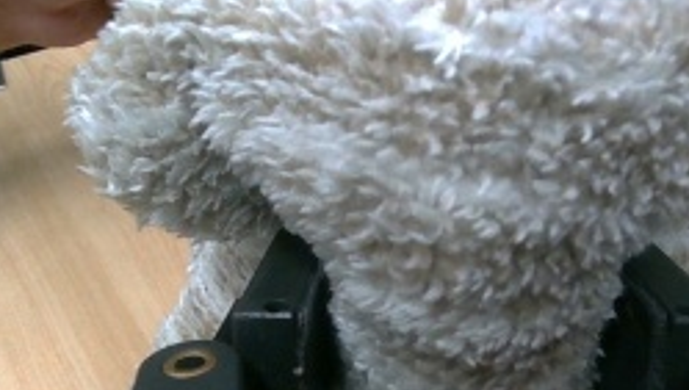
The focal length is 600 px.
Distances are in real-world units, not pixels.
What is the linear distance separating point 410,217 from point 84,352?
24.6cm

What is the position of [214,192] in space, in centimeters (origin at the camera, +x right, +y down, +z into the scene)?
(-2.0, 0.0, 9.7)

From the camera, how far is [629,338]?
76 mm

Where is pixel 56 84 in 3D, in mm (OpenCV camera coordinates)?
(-201, -77, 446)

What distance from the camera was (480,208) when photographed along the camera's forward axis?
2.84 inches

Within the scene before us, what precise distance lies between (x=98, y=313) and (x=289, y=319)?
24.8 centimetres

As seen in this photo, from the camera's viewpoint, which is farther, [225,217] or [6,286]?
[6,286]

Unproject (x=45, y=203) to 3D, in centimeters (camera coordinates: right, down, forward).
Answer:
(-16.7, 0.5, 35.3)

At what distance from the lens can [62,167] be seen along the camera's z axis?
37.6cm

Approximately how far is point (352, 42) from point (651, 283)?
5.0cm

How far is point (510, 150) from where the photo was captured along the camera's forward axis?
0.237 feet

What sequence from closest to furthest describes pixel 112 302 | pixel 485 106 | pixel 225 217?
pixel 485 106
pixel 225 217
pixel 112 302

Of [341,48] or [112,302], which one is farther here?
[112,302]

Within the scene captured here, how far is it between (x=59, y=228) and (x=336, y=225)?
30.0cm

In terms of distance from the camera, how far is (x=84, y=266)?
0.314 m

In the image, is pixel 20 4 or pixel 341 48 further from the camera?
pixel 20 4

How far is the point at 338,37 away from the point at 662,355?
0.056m

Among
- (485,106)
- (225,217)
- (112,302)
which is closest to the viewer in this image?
(485,106)

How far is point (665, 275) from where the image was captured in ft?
0.253

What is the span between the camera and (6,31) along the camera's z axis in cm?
30.6

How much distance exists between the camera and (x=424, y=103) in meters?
0.074

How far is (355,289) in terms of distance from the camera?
0.259ft
